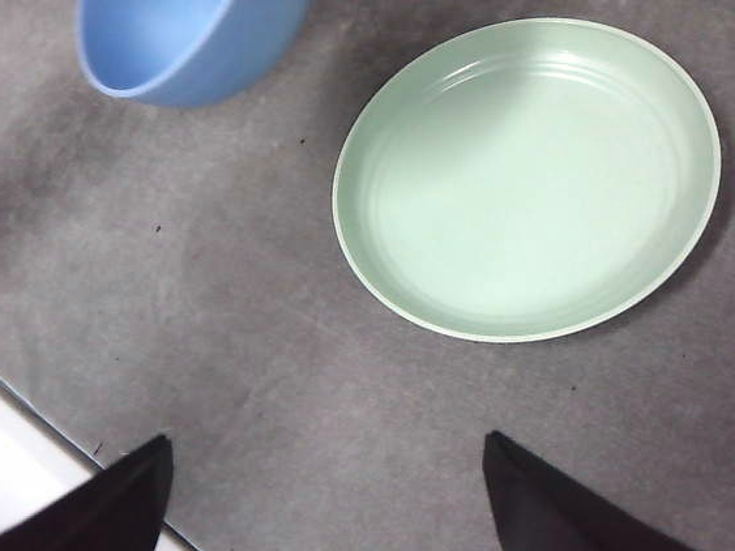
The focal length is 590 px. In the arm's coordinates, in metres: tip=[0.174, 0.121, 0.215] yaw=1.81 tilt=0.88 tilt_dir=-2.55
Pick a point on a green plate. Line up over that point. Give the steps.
Green plate: pixel (529, 176)
Where the gripper would land: (480, 533)
Offset right in the image ≈ 0.048 m
Offset up in the image ≈ 0.193 m
Image right, in the arm's axes = (cos(yaw), sin(yaw)) = (cos(1.81), sin(1.81)) = (-0.237, 0.972)
Image up, in the arm's axes = (-sin(yaw), cos(yaw)) = (-0.972, -0.237)
Move = offset right * image right + offset up * image up = 0.048 * (-0.237, 0.972) + 0.193 * (-0.972, -0.237) = (-0.199, 0.001) m
Goal = tip + move = (0.174, 0.121) + (-0.199, 0.001) = (-0.025, 0.122) m
Length of the move = sqrt((-0.199)^2 + 0.001^2) = 0.199 m
Lined up already (within 0.02 m)? 0.199 >= 0.02, so no
